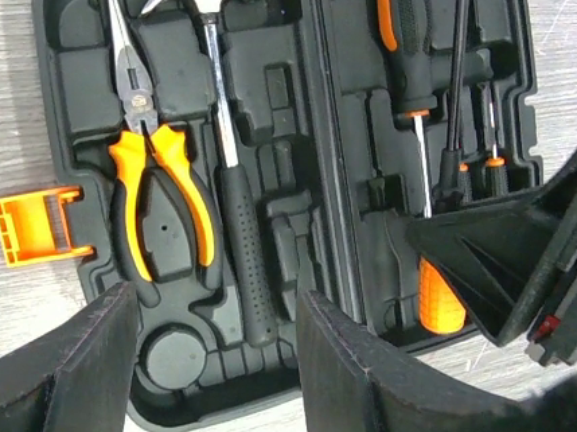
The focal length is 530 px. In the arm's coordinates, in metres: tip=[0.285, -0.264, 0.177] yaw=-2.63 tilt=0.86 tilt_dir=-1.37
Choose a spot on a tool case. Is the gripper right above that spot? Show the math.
Tool case: pixel (327, 154)
Spot straight below the gripper: (132, 250)
Gap right in the picture ~ 0.107 m
Gap up in the picture ~ 0.052 m
Picture right, in the arm's axes = (cos(yaw), sin(yaw)) = (cos(-2.63), sin(-2.63)) = (-0.872, -0.490)
Picture up, in the arm's axes = (-sin(yaw), cos(yaw)) = (0.490, -0.872)
Move = gap right * picture right + gap up * picture up = 0.107 * (-0.872, -0.490) + 0.052 * (0.490, -0.872) = (-0.068, -0.098) m
Target = tip + move = (0.285, -0.264) + (-0.068, -0.098) = (0.217, -0.362) m
Length of the move = sqrt((-0.068)**2 + (-0.098)**2) = 0.119 m
Lined up (within 0.02 m)? 0.119 >= 0.02, so no
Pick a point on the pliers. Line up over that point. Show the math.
Pliers: pixel (133, 82)
Spot straight below the gripper: (132, 250)
Gap right in the picture ~ 0.001 m
Gap up in the picture ~ 0.084 m
Picture right, in the arm's axes = (cos(yaw), sin(yaw)) = (cos(-2.63), sin(-2.63)) = (-0.872, -0.490)
Picture up, in the arm's axes = (-sin(yaw), cos(yaw)) = (0.490, -0.872)
Move = gap right * picture right + gap up * picture up = 0.001 * (-0.872, -0.490) + 0.084 * (0.490, -0.872) = (0.040, -0.074) m
Target = tip + move = (0.285, -0.264) + (0.040, -0.074) = (0.325, -0.338) m
Length of the move = sqrt(0.040**2 + (-0.074)**2) = 0.084 m
Lined up to begin with (within 0.02 m)? 0.084 >= 0.02, so no
